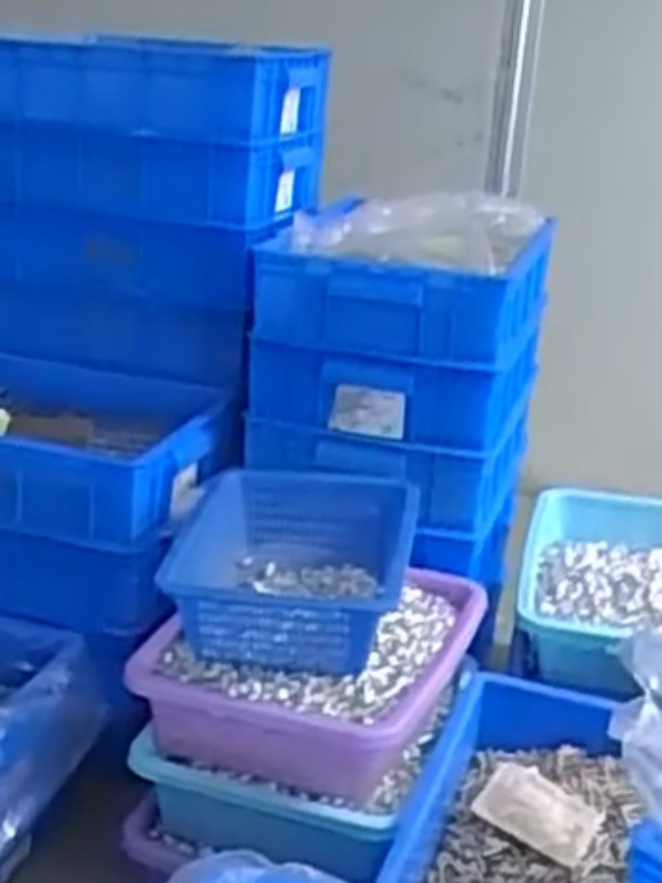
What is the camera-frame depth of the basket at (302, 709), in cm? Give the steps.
Edge pixels: (124, 682), (487, 611)
Real size across the line of sight ≈ 39.4 cm
Apparent size = √((487 - 124)² + (682 - 611)²) = 370 px
Focal length ≈ 1220 px
Depth = focal length × real size / apparent size = 1220 × 39.4 / 370 = 129.9 cm
